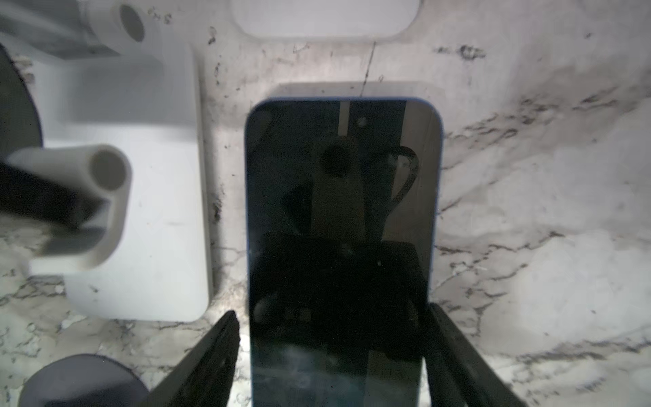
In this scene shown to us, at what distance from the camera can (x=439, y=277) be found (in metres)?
0.095

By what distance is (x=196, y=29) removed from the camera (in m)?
0.090

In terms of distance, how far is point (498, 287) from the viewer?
93 millimetres

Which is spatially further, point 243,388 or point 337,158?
point 243,388

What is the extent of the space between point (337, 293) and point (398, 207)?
0.039 meters

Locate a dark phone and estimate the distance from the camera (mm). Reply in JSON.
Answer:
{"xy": [341, 176], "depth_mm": 84}

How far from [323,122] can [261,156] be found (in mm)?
26

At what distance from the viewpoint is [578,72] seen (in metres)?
0.082

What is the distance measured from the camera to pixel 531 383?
0.097 m

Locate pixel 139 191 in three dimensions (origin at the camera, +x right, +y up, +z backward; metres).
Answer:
(-0.072, 0.002, -0.092)

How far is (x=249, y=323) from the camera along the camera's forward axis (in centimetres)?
9.5

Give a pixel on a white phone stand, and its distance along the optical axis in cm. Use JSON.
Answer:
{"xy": [141, 229], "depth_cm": 9.4}

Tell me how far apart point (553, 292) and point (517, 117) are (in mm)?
67

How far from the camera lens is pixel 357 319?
9.0 centimetres

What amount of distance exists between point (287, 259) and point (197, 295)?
0.042 meters

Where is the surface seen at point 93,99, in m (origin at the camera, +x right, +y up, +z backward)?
(-0.087, 0.035, -0.088)

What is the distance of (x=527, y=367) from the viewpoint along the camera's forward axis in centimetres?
9.6
